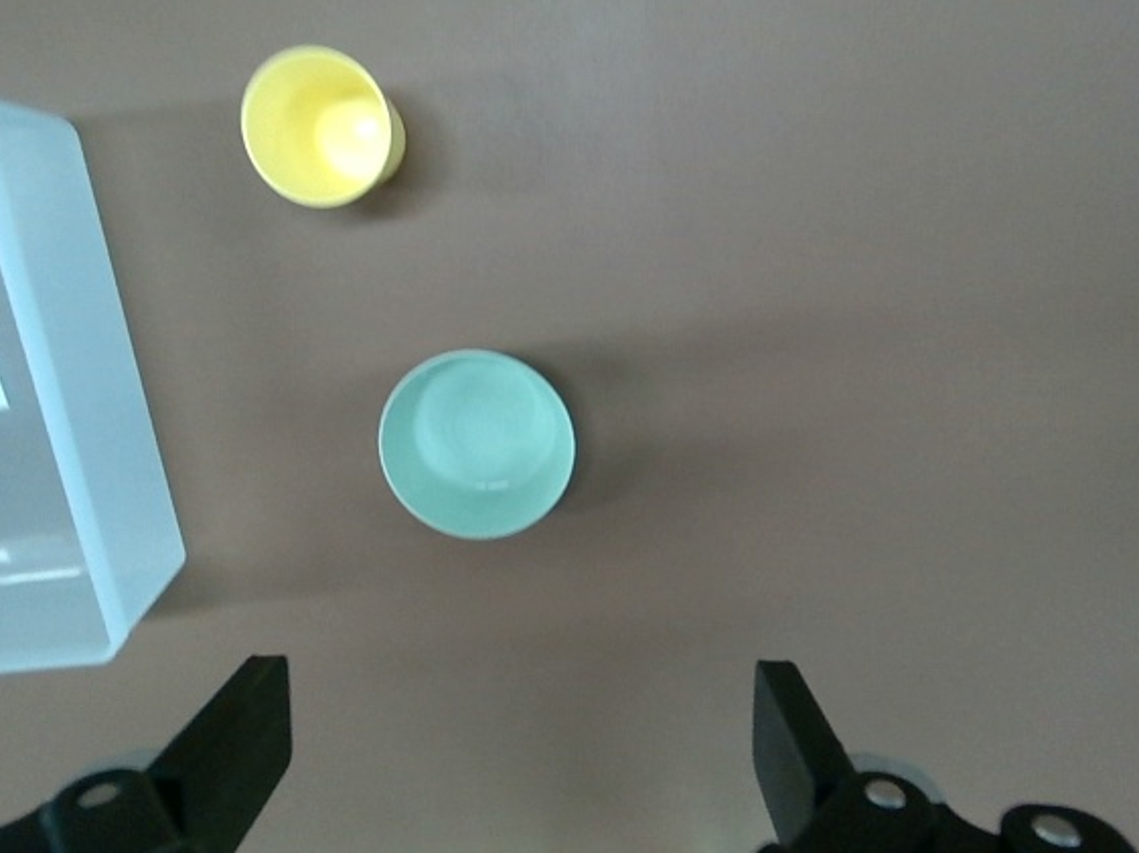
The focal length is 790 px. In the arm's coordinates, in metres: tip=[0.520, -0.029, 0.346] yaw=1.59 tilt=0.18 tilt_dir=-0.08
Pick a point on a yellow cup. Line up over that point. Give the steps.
Yellow cup: at (323, 134)
Spot straight below the gripper: (568, 326)
Error right in the image: about -0.144 m
Error up in the image: about 0.123 m
Image right, in the arm's axes = (cos(yaw), sin(yaw)) = (cos(1.59), sin(1.59)) = (-0.019, 1.000)
Image up, in the arm's axes = (-sin(yaw), cos(yaw)) = (-1.000, -0.019)
Move = error right * image right + error up * image up = -0.144 * (-0.019, 1.000) + 0.123 * (-1.000, -0.019) = (-0.120, -0.146) m
New position = tip + move = (0.520, -0.029) + (-0.120, -0.146) = (0.400, -0.175) m
Distance to move = sqrt((-0.120)^2 + (-0.146)^2) = 0.189 m
Lined up before the move (within 0.02 m)? 0.189 >= 0.02, so no
